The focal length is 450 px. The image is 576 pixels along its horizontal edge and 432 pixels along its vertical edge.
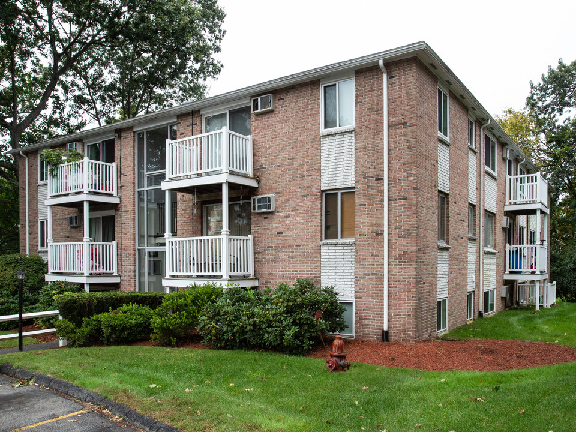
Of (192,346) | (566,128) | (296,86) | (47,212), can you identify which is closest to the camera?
(192,346)

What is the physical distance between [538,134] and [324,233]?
2730cm

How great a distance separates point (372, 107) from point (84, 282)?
10.9 metres

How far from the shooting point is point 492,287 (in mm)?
16052

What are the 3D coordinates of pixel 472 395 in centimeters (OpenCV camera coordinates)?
(233, 227, 568)

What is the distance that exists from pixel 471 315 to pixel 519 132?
22584mm

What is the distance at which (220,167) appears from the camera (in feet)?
37.6

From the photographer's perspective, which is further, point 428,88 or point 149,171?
point 149,171

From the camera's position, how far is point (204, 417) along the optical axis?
17.1ft

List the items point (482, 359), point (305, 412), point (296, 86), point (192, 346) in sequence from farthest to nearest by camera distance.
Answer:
point (296, 86), point (192, 346), point (482, 359), point (305, 412)

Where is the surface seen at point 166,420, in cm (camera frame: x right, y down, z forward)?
(-141, 238, 519)

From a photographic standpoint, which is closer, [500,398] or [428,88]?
[500,398]

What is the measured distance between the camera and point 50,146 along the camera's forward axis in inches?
721

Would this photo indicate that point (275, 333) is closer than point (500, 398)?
No

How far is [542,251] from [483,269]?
12.4 feet

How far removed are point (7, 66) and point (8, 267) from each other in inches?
530

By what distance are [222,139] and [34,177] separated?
39.8ft

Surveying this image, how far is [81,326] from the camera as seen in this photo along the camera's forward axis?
11164 mm

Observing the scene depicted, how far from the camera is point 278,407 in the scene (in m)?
5.56

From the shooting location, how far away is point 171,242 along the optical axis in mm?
12484

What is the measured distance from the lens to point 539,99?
2942 centimetres

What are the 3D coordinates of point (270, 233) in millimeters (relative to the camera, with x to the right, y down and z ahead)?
(-457, 469, 11870)

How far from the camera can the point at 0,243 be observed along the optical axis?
26540 mm
